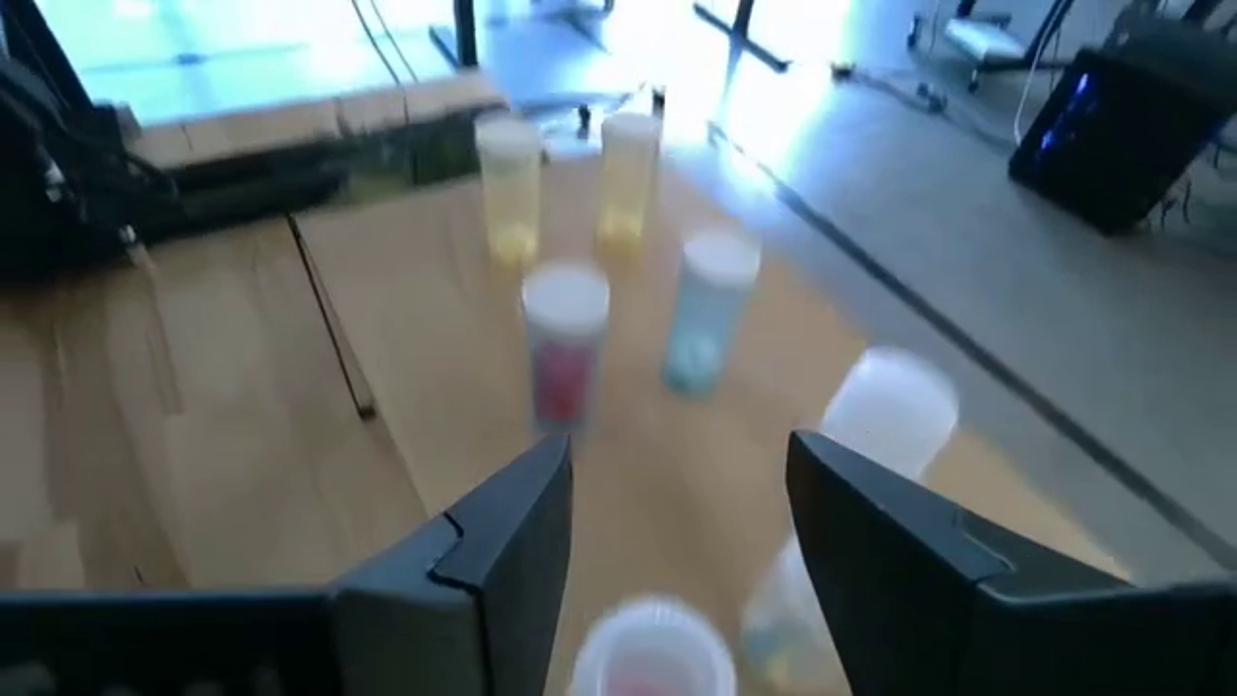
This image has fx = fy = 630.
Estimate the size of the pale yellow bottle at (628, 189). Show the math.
Actual size ≈ 6.3 cm
Opposite edges: (626, 248), (631, 113)
Size in pixels = √((631 - 626)² + (248 - 113)²) = 135 px
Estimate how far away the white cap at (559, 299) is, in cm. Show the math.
Actual size ≈ 2.5 cm
Opposite edges: (522, 299), (607, 299)
Size in pixels = 607 - 522 = 85 px
Depth = focal length · actual size / size in pixels = 630 · 2.5 / 85 = 18.5 cm
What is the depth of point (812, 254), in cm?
190.9
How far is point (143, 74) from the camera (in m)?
2.24
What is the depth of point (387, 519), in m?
0.35
